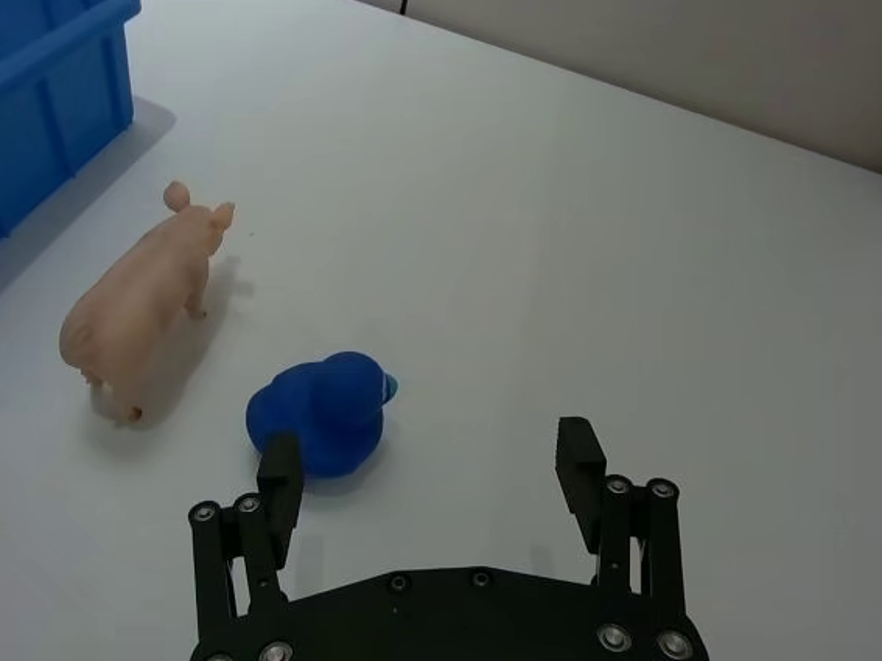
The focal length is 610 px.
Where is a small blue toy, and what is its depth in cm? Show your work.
Position in the image: (321, 411)
Opposite edges: (272, 381), (378, 439)
Apparent size = √((378 - 272)² + (439 - 381)²) = 121 px
Actual size ≈ 4.3 cm
Distance = focal length · actual size / apparent size = 610 · 4.3 / 121 = 21.7 cm
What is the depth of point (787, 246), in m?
0.391
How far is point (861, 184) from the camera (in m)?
0.463
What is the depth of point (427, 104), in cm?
42.1
